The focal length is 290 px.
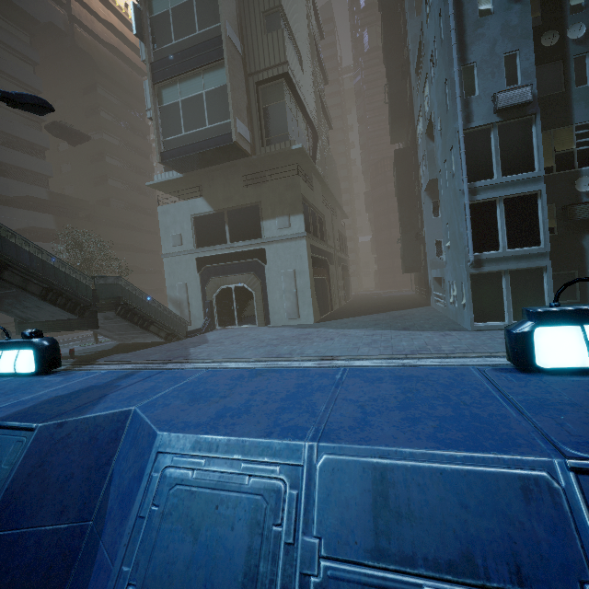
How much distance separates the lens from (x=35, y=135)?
30516 millimetres

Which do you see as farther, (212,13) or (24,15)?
(24,15)

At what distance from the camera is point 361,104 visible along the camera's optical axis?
66000mm

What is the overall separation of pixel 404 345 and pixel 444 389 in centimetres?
1016

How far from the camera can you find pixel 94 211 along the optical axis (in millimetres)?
35656

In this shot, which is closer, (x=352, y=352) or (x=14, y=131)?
(x=352, y=352)

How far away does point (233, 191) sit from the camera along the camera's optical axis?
21.7m

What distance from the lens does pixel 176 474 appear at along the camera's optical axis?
4.83 ft

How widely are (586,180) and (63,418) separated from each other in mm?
18259

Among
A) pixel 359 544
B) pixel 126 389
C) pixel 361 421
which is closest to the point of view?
pixel 359 544

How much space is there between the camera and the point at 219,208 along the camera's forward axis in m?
22.1

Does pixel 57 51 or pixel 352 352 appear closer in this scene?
pixel 352 352

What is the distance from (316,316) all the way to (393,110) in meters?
22.0

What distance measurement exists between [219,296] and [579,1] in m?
23.9

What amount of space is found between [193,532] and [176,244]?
24.3 m

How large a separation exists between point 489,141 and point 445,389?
47.5 ft

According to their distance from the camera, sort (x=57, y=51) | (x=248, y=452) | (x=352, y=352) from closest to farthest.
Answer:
(x=248, y=452) < (x=352, y=352) < (x=57, y=51)

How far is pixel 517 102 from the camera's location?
11484 millimetres

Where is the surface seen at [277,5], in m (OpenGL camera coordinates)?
(-1.16, 19.69, -20.09)

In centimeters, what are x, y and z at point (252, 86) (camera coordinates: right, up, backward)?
(-297, 1478, -2088)

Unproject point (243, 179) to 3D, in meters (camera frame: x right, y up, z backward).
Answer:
(-3.74, 8.46, -21.58)

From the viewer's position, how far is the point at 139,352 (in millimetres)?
15547

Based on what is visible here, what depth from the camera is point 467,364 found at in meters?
8.46
